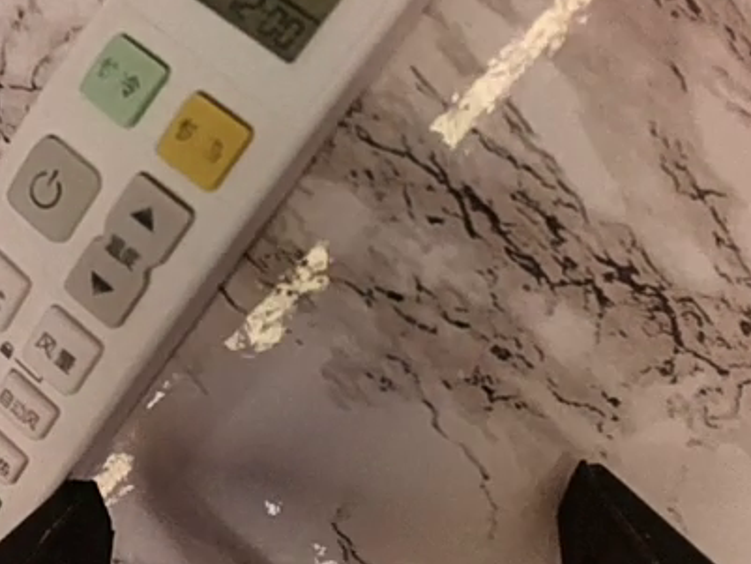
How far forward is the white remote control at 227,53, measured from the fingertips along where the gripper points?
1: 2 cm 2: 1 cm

1

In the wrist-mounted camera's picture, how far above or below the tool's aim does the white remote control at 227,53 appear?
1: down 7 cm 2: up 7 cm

2

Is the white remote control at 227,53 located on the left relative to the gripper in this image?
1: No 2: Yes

2

